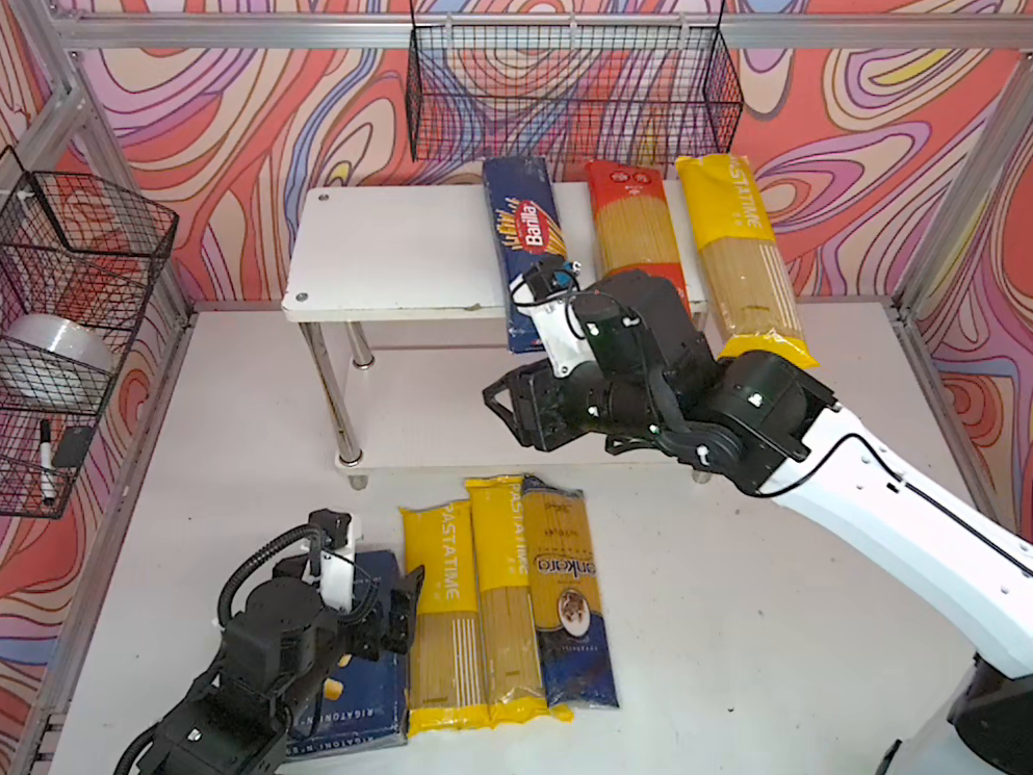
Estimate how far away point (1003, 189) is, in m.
1.054
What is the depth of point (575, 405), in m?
0.594
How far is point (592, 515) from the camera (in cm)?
99.2
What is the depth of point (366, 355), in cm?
105.8
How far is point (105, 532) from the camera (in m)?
1.025
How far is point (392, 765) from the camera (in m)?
0.806
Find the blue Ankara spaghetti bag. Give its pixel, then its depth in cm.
(575, 668), 83.9 cm
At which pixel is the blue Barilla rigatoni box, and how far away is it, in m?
(362, 700), 0.777 m
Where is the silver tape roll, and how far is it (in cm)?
(80, 342), 75.0 cm
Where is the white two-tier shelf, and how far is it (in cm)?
(363, 258), 78.8 cm
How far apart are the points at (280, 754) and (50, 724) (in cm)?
42.2
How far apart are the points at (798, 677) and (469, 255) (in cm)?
59.8
